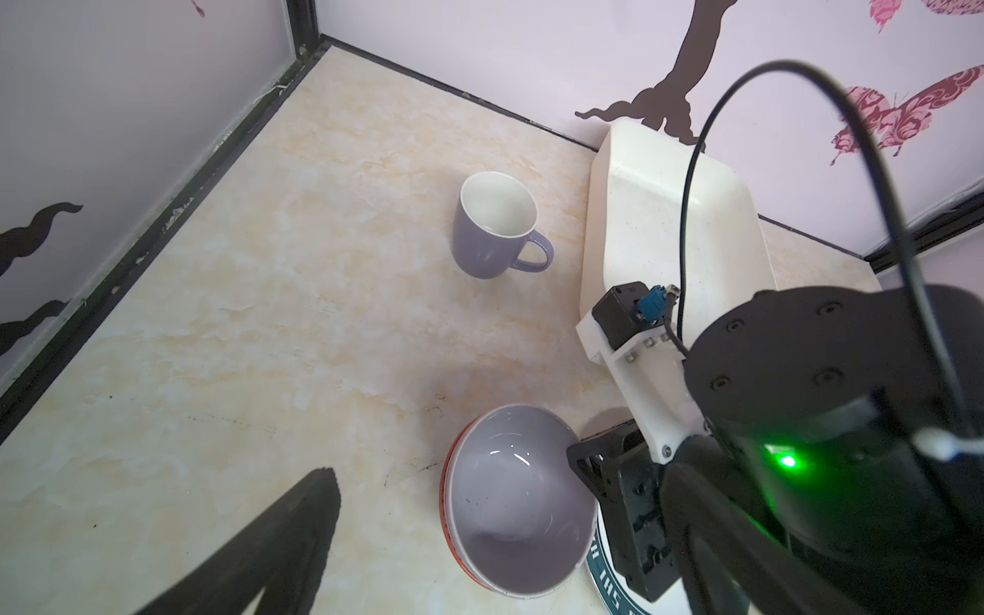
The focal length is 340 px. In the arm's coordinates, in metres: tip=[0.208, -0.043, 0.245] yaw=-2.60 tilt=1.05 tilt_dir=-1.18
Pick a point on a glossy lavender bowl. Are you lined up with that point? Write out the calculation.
Glossy lavender bowl: at (517, 507)
Going straight down, the gripper lands at: (419, 516)
Error right in the picture: about 0.077 m
Error up in the picture: about 0.006 m
Picture right, in the arm's axes = (cos(yaw), sin(yaw)) = (cos(-2.60), sin(-2.60)) = (-0.857, -0.516)
Picture up, in the arm's axes = (-sin(yaw), cos(yaw)) = (0.516, -0.857)
Move = error right * picture right + error up * picture up = 0.077 * (-0.857, -0.516) + 0.006 * (0.516, -0.857) = (-0.063, -0.045) m
Goal = tip + move = (0.208, -0.043) + (-0.063, -0.045) = (0.145, -0.088) m
Distance to move = sqrt((-0.063)^2 + (-0.045)^2) = 0.077 m
Lined up (within 0.02 m)? 0.077 >= 0.02, so no
